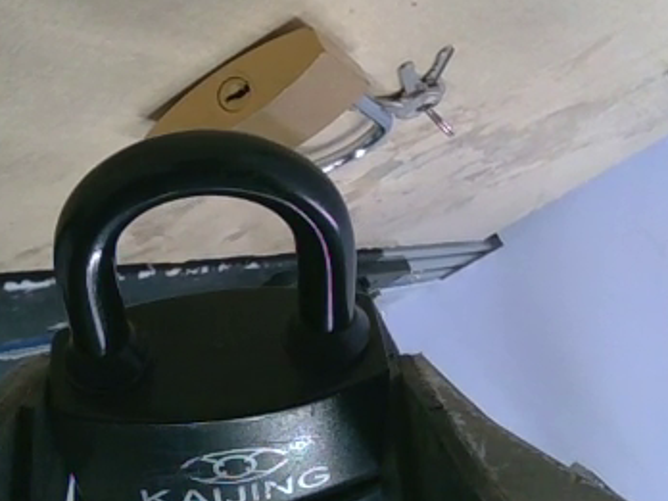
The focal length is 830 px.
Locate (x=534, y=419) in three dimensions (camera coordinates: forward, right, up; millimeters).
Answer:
(822, 193, -163)

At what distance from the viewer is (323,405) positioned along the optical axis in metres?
0.125

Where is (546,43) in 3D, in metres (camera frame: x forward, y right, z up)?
(0.335, 0.085, 0.084)

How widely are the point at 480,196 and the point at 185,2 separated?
421mm

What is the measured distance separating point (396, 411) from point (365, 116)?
7.24 inches

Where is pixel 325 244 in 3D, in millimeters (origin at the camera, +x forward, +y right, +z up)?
(119, -1, 1)

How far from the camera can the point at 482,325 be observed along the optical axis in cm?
84.5

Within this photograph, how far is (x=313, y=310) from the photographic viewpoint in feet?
0.431

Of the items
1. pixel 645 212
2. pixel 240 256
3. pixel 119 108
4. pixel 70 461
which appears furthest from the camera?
pixel 645 212

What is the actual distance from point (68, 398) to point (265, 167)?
46mm

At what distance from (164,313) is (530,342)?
0.723m

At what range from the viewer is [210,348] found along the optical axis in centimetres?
13.3

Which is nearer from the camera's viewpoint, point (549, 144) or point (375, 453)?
point (375, 453)

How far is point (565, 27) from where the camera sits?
0.328 metres

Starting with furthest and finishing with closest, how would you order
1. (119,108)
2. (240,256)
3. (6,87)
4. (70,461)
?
(240,256), (119,108), (6,87), (70,461)

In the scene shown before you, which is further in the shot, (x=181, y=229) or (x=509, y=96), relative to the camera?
(x=509, y=96)

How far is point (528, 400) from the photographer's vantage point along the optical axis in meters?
0.824

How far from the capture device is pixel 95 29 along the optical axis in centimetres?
17.8

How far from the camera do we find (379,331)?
0.139m

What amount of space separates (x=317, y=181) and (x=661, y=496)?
0.755 metres

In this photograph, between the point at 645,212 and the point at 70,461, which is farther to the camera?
the point at 645,212

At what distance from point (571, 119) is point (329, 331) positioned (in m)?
0.392

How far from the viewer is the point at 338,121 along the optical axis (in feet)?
0.990
